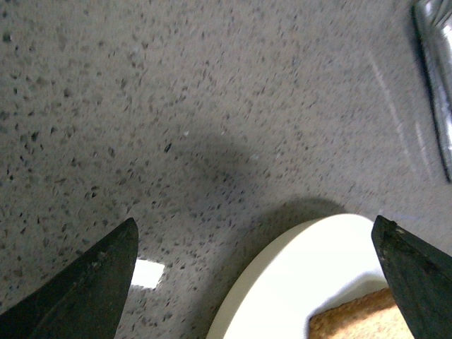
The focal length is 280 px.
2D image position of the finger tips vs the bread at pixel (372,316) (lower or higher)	Higher
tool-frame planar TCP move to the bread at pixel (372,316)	Right 9 cm, down 10 cm
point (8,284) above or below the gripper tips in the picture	Below
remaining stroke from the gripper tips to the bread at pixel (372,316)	3 cm
